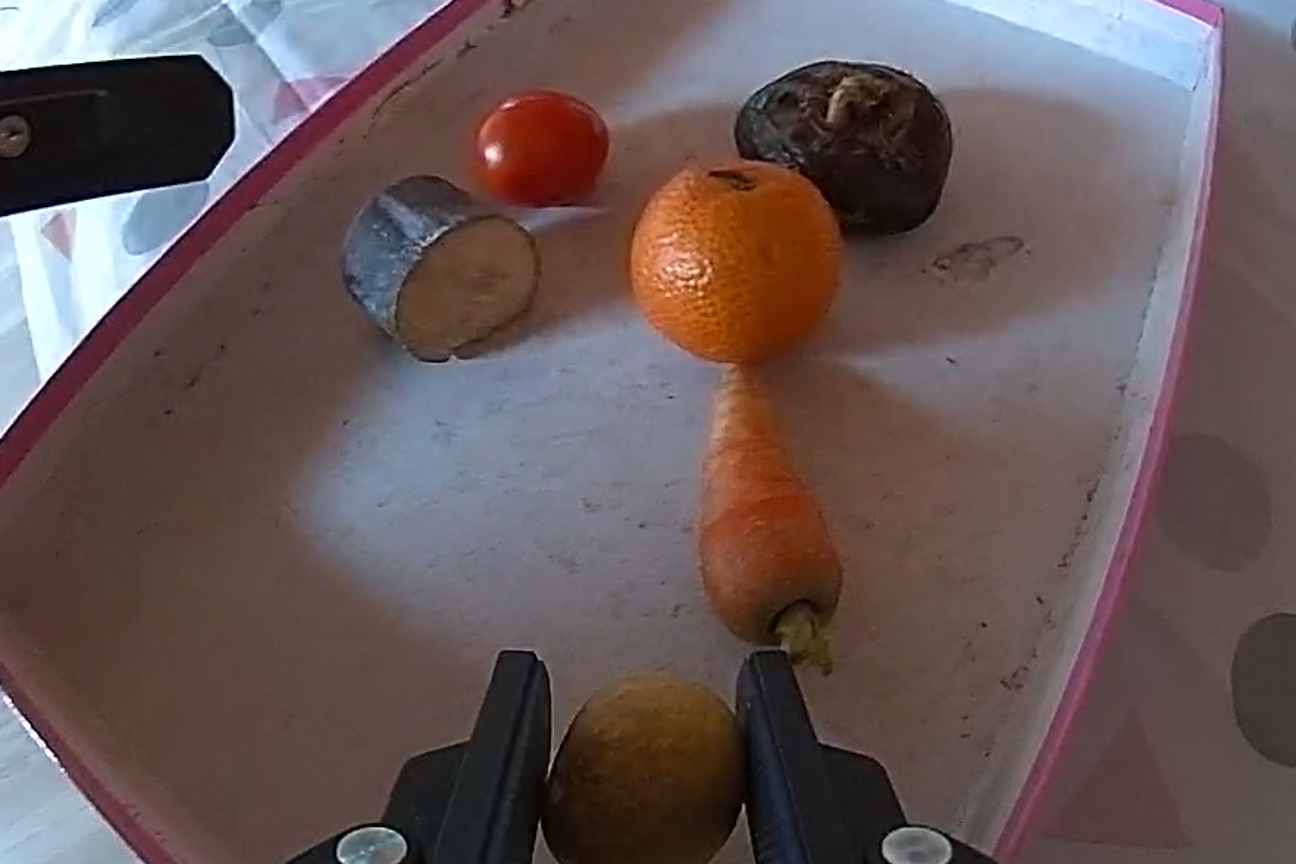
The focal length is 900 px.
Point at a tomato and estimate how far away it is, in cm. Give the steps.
Pixel: (540, 144)
Endpoints: (473, 150), (610, 150)
Size in pixels = 610 - 473 = 137 px
Actual size ≈ 3.1 cm
Distance from the camera = focal length × actual size / size in pixels = 900 × 3.1 / 137 = 20.4 cm
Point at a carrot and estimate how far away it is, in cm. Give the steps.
Pixel: (763, 519)
Endpoints: (695, 530), (808, 486)
Size in pixels = √((808 - 695)² + (530 - 486)²) = 121 px
Actual size ≈ 1.9 cm
Distance from the camera = focal length × actual size / size in pixels = 900 × 1.9 / 121 = 14.1 cm
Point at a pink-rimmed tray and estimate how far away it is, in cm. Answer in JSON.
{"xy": [1173, 351], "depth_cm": 13.6}
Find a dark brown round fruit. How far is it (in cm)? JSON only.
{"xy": [842, 144], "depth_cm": 17.7}
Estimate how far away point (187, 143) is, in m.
0.109
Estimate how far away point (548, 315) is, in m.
0.189
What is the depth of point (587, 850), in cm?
9.8
